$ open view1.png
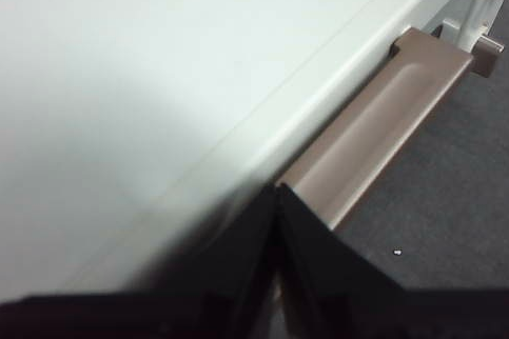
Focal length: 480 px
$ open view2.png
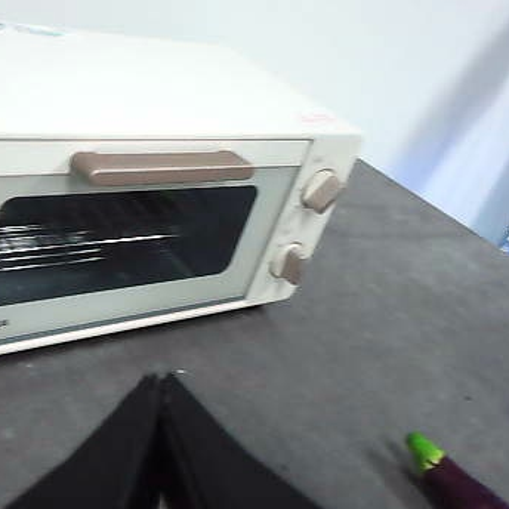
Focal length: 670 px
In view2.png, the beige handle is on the left.
